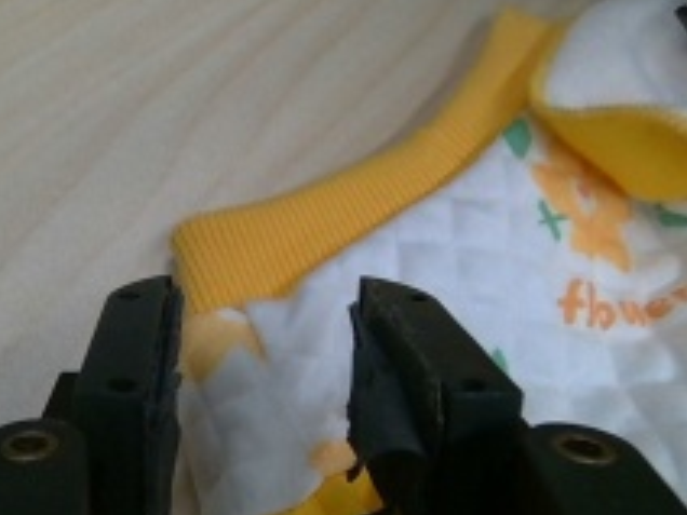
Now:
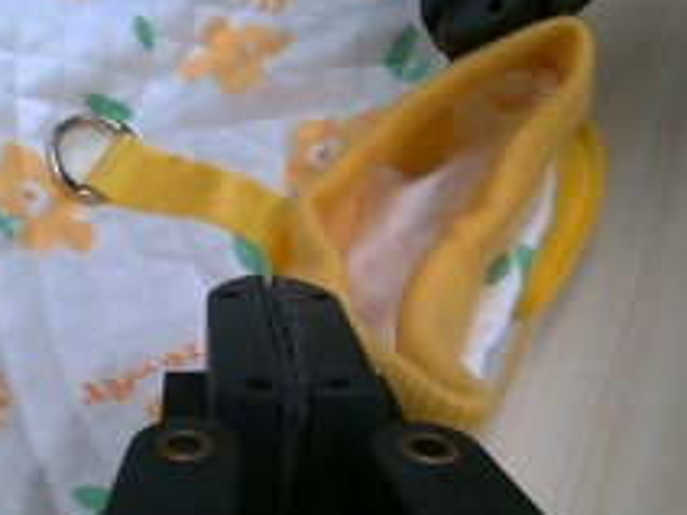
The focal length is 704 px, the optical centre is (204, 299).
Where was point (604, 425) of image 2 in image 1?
out of view
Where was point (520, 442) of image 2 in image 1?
out of view
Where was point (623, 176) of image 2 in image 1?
out of view
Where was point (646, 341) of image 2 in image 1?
out of view
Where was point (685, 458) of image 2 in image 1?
out of view
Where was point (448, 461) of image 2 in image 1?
on the gripper
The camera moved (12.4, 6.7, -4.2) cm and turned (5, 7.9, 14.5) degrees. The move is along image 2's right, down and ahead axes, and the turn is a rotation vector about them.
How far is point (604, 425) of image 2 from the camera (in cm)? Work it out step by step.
In image 1: out of view, so can't triangulate
Depth by eye ~ 17.4 cm
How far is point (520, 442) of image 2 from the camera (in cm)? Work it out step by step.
In image 1: out of view, so can't triangulate
Depth by eye ~ 16.8 cm
